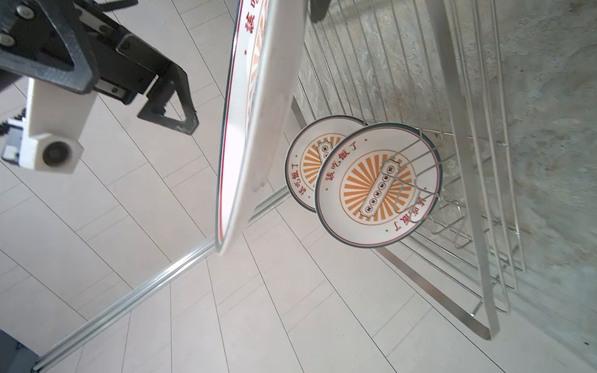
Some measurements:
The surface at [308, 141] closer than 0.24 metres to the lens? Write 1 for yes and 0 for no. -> 0
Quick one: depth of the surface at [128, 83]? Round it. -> About 0.26 metres
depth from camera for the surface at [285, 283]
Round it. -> About 0.68 metres
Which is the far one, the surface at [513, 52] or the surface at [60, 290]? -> The surface at [60, 290]
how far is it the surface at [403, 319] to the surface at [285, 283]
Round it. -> About 0.29 metres
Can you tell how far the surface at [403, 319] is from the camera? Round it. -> About 0.51 metres
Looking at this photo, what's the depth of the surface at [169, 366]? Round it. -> About 0.64 metres
